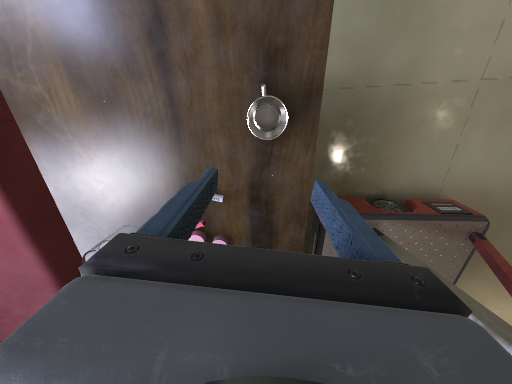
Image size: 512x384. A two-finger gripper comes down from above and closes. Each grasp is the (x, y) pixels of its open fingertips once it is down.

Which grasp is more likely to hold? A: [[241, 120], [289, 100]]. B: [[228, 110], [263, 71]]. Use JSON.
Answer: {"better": "A", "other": "slips"}

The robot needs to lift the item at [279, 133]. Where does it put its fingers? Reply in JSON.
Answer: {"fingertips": [[244, 127], [290, 104]]}

